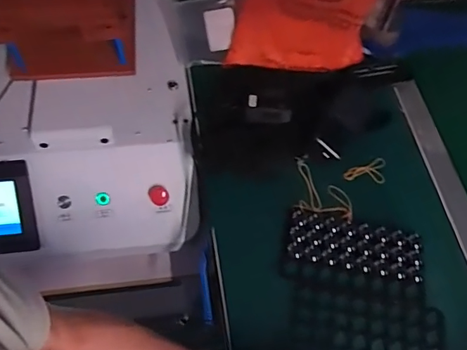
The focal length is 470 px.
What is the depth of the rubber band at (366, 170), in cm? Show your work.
Edges: (342, 175), (384, 177)
Physical size ≈ 6.6 cm
Size in the image = sqrt((384 - 342)^2 + (177 - 175)^2) = 42 px
Distance from the camera = focal length * physical size / size in the image = 470 * 6.6 / 42 = 73.9 cm
